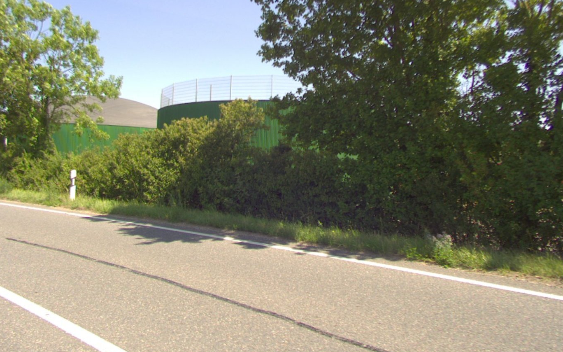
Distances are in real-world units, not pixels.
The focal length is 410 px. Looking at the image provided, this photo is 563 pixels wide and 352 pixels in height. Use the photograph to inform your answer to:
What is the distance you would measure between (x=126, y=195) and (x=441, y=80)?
9.37 metres

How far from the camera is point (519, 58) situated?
25.7ft

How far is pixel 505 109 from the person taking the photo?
7.25 metres

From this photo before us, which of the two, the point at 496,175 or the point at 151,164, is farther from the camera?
the point at 151,164

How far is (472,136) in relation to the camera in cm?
765

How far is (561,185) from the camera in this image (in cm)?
653

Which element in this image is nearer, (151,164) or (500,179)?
(500,179)

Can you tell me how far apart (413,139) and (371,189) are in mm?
1293

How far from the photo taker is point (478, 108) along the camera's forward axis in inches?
342

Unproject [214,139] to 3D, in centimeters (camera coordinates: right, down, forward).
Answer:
(-190, -98, 1134)

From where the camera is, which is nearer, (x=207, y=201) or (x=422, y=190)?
(x=422, y=190)

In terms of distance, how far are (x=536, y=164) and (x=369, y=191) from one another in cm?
285

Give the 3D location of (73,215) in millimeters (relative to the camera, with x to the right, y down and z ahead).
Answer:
(-5045, 926, 9656)

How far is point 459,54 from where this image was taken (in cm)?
779

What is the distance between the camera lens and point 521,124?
7.22 m

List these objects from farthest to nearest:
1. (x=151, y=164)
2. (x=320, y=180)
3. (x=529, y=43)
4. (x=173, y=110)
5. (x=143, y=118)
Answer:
(x=143, y=118), (x=173, y=110), (x=151, y=164), (x=320, y=180), (x=529, y=43)

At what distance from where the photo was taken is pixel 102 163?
13788 mm

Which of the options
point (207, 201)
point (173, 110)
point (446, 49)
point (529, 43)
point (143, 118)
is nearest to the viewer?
point (529, 43)

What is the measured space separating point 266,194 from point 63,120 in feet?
43.7

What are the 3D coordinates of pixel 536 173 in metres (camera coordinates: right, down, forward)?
(3.99, -0.06, 6.86)

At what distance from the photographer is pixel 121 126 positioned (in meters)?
36.1

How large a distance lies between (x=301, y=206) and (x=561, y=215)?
14.7ft

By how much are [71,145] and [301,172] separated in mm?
31320
